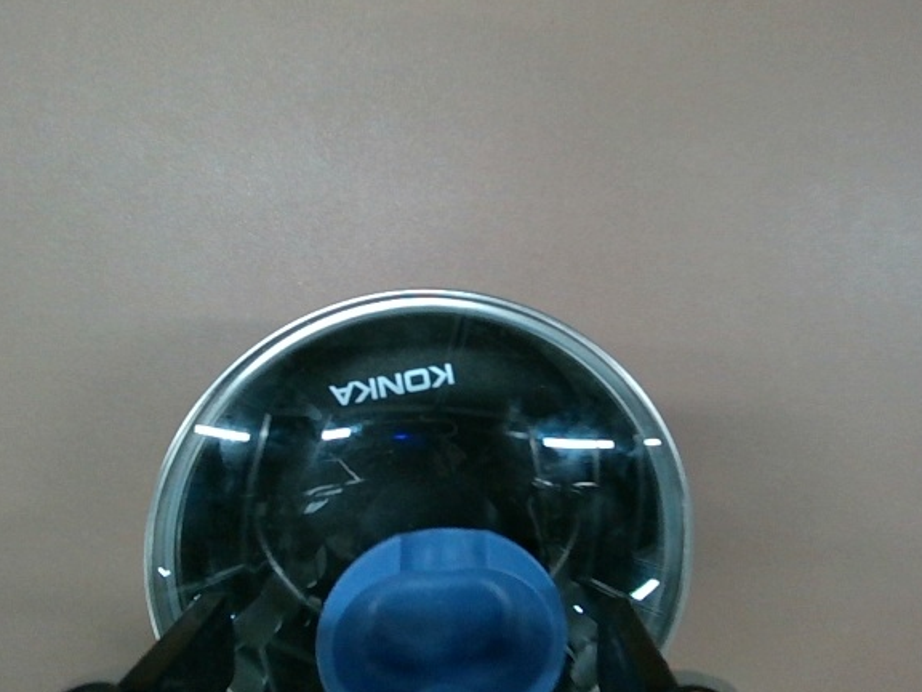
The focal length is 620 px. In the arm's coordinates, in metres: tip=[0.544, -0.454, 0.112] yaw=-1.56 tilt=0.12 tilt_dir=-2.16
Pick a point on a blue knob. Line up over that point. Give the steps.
Blue knob: at (439, 641)
Where the gripper would land: (417, 610)
Offset right in the picture: about 0.005 m
Offset up in the picture: about -0.004 m
Picture right, in the arm's axes = (cos(yaw), sin(yaw)) = (cos(-1.56), sin(-1.56)) = (0.011, -1.000)
Picture up, in the arm's axes = (-sin(yaw), cos(yaw)) = (1.000, 0.011)
Move = offset right * picture right + offset up * picture up = 0.005 * (0.011, -1.000) + (-0.004) * (1.000, 0.011) = (-0.004, -0.005) m
New position = tip + move = (0.544, -0.454) + (-0.004, -0.005) = (0.540, -0.459) m
Distance to move = sqrt((-0.004)^2 + (-0.005)^2) = 0.006 m
Lined up already (within 0.02 m)? 0.006 < 0.02, so yes
